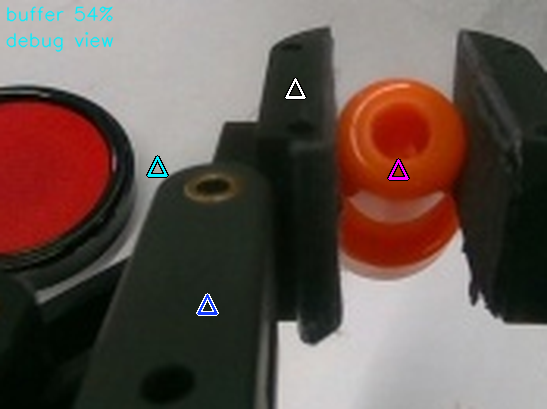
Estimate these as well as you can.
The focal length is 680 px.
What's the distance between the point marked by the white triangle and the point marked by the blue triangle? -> That's roughly 4.0 centimetres.
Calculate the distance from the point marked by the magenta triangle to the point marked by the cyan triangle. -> That's roughly 14.0 centimetres.
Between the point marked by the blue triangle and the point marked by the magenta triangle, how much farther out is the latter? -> 3.6 centimetres more distance.
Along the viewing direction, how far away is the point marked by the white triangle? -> It's about 9.2 centimetres away.
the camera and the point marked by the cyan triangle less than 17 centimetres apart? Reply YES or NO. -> NO
